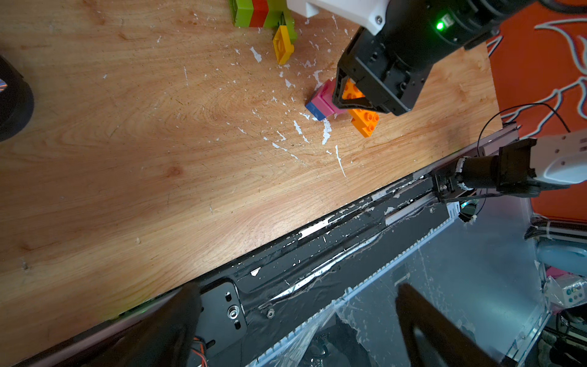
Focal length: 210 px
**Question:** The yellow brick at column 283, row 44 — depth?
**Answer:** about 10.3 in

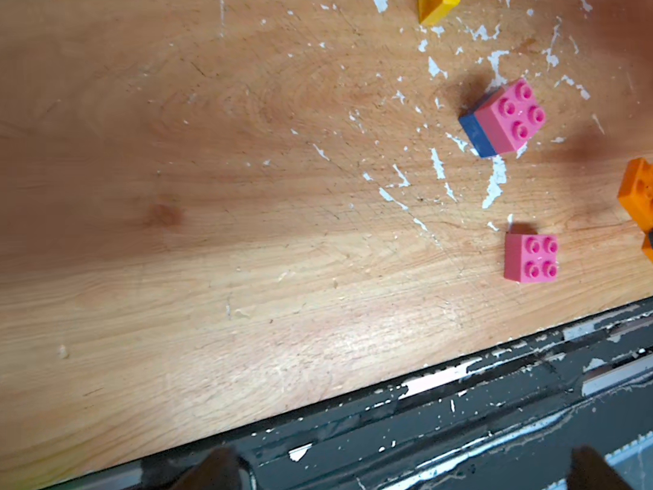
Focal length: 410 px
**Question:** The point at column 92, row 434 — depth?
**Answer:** about 9.0 in

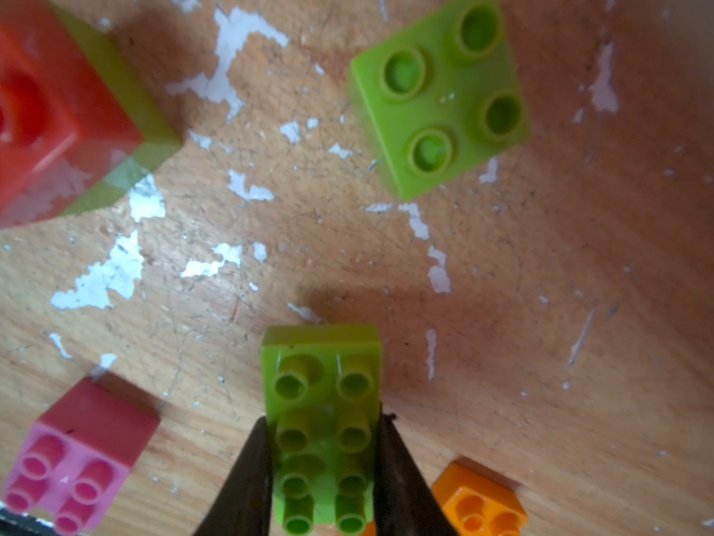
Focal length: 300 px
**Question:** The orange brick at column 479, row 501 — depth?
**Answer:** about 4.7 in

